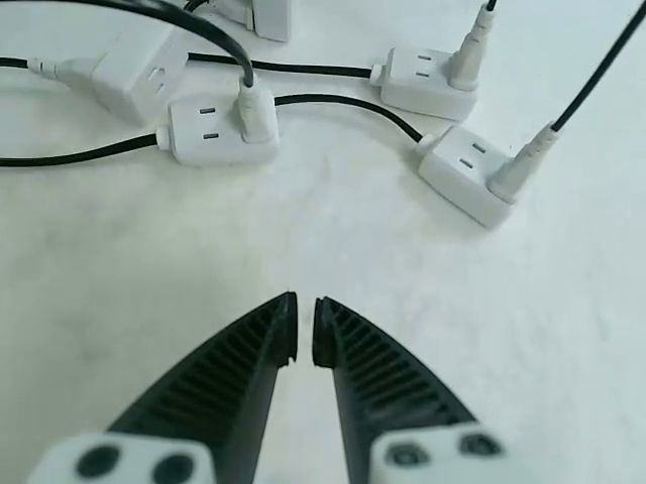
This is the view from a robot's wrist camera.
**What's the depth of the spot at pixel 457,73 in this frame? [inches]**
9.0 in.

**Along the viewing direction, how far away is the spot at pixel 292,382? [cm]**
18.2 cm.

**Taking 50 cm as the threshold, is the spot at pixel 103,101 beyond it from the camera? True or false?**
False.

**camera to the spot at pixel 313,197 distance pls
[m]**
0.218 m.

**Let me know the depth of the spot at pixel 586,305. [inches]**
8.1 in.

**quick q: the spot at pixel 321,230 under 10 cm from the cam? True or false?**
False.

